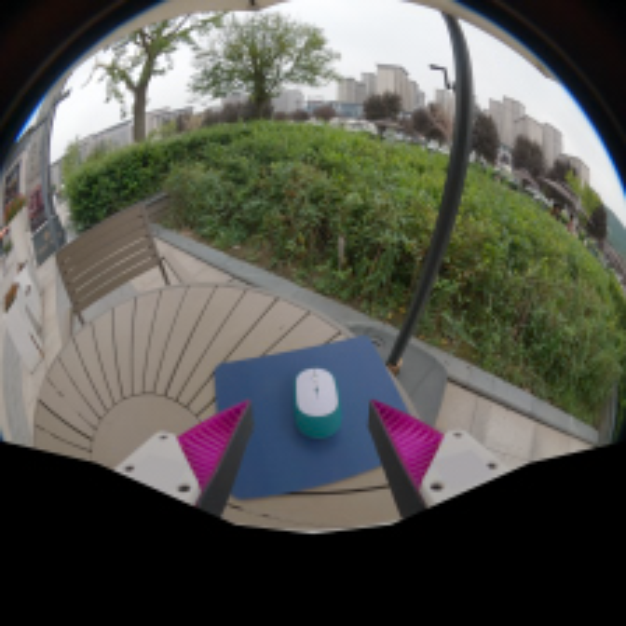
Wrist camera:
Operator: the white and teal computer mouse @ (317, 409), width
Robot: 4.6 centimeters
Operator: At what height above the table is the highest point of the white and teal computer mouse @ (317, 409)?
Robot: 4.4 centimeters
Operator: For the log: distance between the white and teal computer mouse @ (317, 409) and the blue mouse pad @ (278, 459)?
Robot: 8.2 centimeters
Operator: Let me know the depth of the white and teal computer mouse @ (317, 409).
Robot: 26.8 centimeters
